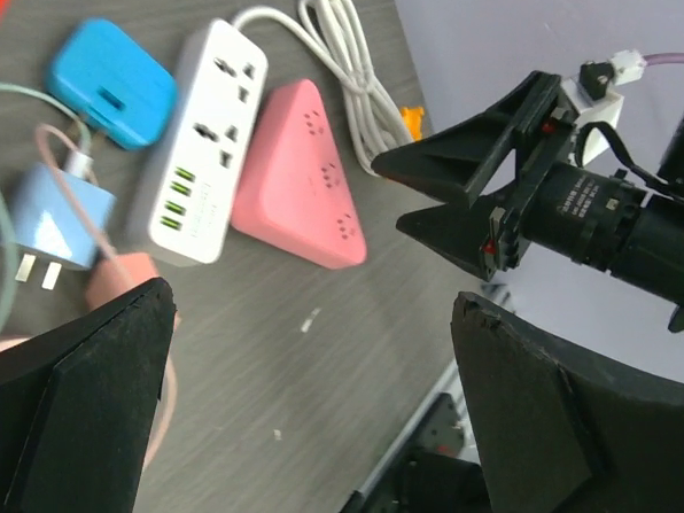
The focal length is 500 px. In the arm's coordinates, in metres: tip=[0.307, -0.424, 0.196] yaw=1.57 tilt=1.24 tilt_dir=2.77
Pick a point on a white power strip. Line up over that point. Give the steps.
White power strip: pixel (202, 146)
Spot straight below the gripper: (75, 317)
Error right in the image ≈ 0.052 m
Error up in the image ≈ 0.106 m
Image right, in the arm's axes = (cos(yaw), sin(yaw)) = (cos(1.57), sin(1.57)) = (0.001, 1.000)
Image up, in the arm's axes = (-sin(yaw), cos(yaw)) = (-1.000, 0.001)
Move = error right * image right + error up * image up = 0.052 * (0.001, 1.000) + 0.106 * (-1.000, 0.001) = (-0.106, 0.052) m
Target = tip + move = (0.307, -0.424) + (-0.106, 0.052) = (0.201, -0.372) m
Length of the move = sqrt((-0.106)^2 + 0.052^2) = 0.118 m
Lined up already (within 0.02 m)? 0.118 >= 0.02, so no
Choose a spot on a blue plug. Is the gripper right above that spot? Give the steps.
Blue plug: pixel (61, 217)
Spot straight below the gripper: (75, 317)
Error right in the image ≈ -0.022 m
Error up in the image ≈ 0.048 m
Image right, in the arm's axes = (cos(yaw), sin(yaw)) = (cos(1.57), sin(1.57)) = (0.001, 1.000)
Image up, in the arm's axes = (-sin(yaw), cos(yaw)) = (-1.000, 0.001)
Move = error right * image right + error up * image up = -0.022 * (0.001, 1.000) + 0.048 * (-1.000, 0.001) = (-0.048, -0.022) m
Target = tip + move = (0.307, -0.424) + (-0.048, -0.022) = (0.259, -0.446) m
Length of the move = sqrt((-0.048)^2 + (-0.022)^2) = 0.053 m
Lined up (within 0.02 m)? 0.053 >= 0.02, so no
